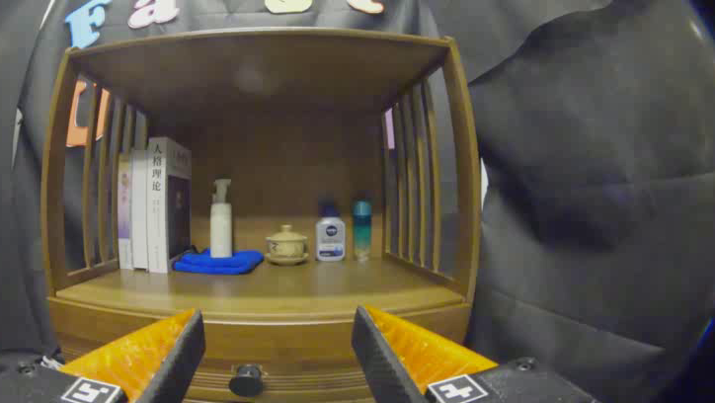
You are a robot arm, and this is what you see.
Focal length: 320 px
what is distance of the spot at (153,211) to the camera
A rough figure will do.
0.52 meters.
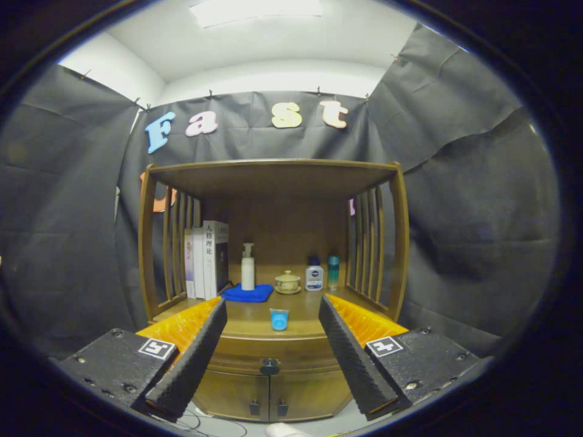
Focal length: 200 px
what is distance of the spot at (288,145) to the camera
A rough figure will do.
1.09 meters.
